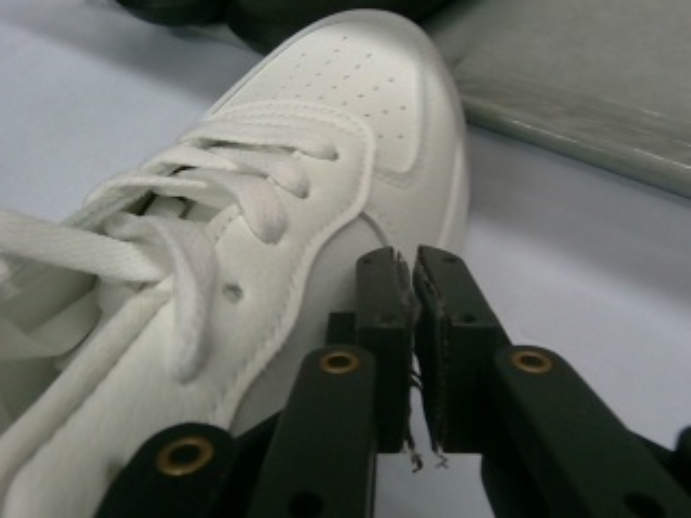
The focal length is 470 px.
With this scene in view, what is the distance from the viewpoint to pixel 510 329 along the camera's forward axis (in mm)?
152

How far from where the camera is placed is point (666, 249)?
0.155m

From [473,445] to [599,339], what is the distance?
0.091m

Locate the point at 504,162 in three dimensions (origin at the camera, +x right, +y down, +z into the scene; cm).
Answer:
(6.5, -3.9, 18.9)

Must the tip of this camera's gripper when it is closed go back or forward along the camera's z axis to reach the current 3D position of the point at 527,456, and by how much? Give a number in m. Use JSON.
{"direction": "back", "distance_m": 0.055}

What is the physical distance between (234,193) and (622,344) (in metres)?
0.125

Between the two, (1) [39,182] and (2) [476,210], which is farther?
(1) [39,182]

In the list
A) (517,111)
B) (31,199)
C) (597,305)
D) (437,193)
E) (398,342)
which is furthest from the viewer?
(31,199)

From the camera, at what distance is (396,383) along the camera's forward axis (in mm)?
76

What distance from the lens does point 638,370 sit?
138 millimetres

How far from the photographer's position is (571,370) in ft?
0.221

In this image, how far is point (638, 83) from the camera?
0.627 ft

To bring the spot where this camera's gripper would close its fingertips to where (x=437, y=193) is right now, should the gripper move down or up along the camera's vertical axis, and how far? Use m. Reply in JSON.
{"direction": "up", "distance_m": 0.024}

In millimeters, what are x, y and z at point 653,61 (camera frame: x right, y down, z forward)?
(133, -86, 196)

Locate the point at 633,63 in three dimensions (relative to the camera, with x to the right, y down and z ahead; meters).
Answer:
(0.126, -0.085, 0.197)

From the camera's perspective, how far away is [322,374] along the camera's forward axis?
0.221 feet

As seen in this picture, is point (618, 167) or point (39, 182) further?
point (39, 182)

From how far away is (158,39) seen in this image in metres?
0.290

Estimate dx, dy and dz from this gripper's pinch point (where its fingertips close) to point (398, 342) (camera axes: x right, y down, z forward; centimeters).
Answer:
(-0.5, 0.7, -3.7)

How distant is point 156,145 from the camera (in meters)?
0.239

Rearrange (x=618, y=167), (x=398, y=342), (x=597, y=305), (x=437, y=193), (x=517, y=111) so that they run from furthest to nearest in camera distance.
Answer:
(x=517, y=111) → (x=618, y=167) → (x=597, y=305) → (x=437, y=193) → (x=398, y=342)

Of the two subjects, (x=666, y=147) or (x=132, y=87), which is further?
(x=132, y=87)

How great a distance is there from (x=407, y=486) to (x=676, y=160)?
148mm

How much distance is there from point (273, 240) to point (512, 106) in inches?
5.90

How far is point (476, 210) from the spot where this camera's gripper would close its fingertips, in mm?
82

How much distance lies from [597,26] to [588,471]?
0.231m

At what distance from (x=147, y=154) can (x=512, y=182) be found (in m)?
0.174
